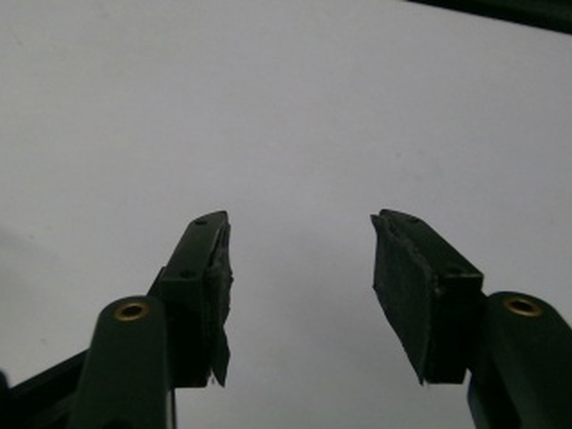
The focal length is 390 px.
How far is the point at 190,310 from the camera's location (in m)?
0.07

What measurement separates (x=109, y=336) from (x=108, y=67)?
285 mm

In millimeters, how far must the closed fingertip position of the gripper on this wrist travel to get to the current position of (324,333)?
88

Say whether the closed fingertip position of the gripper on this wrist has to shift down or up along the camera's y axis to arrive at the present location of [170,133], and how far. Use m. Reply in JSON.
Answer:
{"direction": "up", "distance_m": 0.060}

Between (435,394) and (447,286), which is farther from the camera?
(435,394)

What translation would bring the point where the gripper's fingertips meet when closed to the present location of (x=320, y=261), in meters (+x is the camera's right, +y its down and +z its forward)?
(0.014, 0.018, 0.092)

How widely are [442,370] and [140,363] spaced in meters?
0.06

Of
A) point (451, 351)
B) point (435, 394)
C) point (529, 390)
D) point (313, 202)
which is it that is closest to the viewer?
point (529, 390)

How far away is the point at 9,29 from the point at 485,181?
0.39 metres

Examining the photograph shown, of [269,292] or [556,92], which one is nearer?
[269,292]

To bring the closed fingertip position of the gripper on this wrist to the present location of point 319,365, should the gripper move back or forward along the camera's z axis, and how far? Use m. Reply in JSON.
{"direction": "forward", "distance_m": 0.064}

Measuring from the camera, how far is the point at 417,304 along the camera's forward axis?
0.08 metres

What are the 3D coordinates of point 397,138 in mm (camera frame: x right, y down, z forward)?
(72, -49, 254)

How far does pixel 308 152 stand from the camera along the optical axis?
0.807ft

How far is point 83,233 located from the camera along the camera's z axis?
0.21 meters

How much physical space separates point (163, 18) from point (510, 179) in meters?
0.29

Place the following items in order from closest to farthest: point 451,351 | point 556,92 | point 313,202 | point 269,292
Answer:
point 451,351
point 269,292
point 313,202
point 556,92

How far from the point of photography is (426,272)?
2.99 inches

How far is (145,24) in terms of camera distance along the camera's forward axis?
32.2 cm

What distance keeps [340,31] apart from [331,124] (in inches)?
4.23

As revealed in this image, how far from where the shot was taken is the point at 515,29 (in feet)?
1.06

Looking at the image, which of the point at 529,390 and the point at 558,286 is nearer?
the point at 529,390

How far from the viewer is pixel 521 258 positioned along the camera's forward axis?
20.9 centimetres

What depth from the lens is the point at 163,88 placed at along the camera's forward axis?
0.911 feet

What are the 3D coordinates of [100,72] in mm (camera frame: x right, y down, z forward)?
(-140, -108, 287)

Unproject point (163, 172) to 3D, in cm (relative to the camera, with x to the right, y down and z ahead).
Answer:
(-7.5, -2.6, 23.6)

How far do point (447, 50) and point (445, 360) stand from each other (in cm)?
29.3
